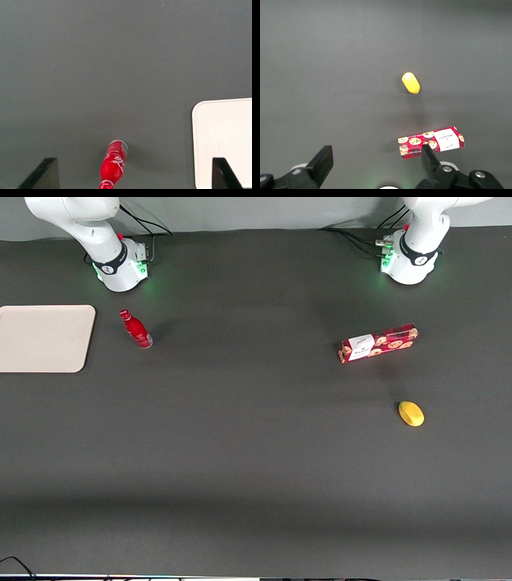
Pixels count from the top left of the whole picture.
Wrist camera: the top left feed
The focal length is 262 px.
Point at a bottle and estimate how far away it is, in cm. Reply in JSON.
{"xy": [112, 168], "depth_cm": 56.9}
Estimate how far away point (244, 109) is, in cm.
67.2
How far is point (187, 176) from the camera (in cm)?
70.5
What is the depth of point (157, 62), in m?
0.652
